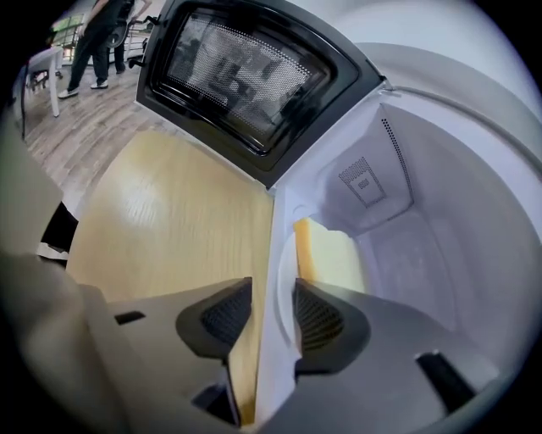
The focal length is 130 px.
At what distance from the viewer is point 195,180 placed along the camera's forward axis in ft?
0.55

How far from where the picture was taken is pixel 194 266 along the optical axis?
0.12 m

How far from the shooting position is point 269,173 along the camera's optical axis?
212 mm

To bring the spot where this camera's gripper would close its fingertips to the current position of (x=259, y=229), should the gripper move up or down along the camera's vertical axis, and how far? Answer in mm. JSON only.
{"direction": "up", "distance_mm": 34}

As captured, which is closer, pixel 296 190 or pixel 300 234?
pixel 300 234

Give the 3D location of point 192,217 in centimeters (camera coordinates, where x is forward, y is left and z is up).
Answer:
(14.5, 10.3, 0.0)

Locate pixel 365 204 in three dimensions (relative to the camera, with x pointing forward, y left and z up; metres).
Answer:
(0.268, -0.218, 0.030)

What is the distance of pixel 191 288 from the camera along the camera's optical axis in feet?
0.36

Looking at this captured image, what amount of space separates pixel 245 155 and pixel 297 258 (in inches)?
7.00

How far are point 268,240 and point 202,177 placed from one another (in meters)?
0.14

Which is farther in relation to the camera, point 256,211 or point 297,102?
point 256,211

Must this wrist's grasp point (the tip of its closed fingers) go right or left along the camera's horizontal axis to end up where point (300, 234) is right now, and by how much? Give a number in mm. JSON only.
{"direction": "right", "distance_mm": 33}

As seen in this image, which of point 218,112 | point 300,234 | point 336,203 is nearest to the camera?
point 300,234

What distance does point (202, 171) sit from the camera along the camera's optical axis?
18.3cm

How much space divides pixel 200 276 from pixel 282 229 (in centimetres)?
11.3

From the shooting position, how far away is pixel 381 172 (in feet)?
0.62

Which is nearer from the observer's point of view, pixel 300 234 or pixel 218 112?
pixel 300 234

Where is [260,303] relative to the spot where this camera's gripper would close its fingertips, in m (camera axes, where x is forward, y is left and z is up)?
(0.036, 0.011, -0.056)

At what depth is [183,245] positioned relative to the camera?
0.12 m

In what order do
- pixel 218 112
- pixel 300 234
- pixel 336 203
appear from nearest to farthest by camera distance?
pixel 300 234
pixel 218 112
pixel 336 203

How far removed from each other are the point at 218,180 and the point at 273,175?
9.4cm

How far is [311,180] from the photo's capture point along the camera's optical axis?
203mm

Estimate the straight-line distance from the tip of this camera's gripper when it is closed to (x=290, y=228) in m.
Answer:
0.08

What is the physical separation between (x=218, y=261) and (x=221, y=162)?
17.0 cm

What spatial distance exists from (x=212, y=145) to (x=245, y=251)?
0.18 m

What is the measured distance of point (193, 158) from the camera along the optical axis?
0.600 ft

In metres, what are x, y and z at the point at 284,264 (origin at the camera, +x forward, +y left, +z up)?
(0.117, -0.009, -0.046)
